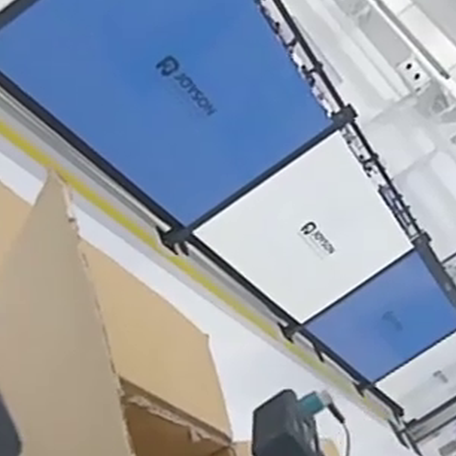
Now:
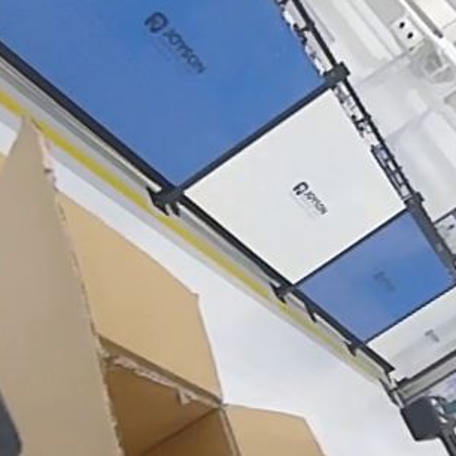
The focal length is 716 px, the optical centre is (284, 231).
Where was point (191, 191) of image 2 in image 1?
[200, 231]
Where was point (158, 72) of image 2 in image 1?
[169, 113]
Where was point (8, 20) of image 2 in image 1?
[23, 63]
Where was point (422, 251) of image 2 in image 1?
[430, 290]
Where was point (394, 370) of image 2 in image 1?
[403, 411]
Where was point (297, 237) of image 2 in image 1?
[305, 277]
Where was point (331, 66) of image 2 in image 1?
[339, 107]
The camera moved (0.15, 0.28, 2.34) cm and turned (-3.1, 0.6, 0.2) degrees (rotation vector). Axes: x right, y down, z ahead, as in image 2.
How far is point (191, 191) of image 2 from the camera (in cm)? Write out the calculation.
Same point in image 1: (200, 231)
Lens distortion: small
Corrected for the turn = (200, 231) rotated by (3.1, -0.6, -0.2) degrees = (192, 193)
Shift in y = 193 - 191 = 2 px, too small to triangulate
Depth ≈ 376.8 cm
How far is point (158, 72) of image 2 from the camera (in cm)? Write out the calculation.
Same point in image 1: (169, 113)
Lens distortion: small
Corrected for the turn = (169, 113) rotated by (3.1, -0.6, -0.2) degrees = (160, 73)
Shift in x = 160 - 158 = 2 px, too small to triangulate
Depth ≈ 311.2 cm
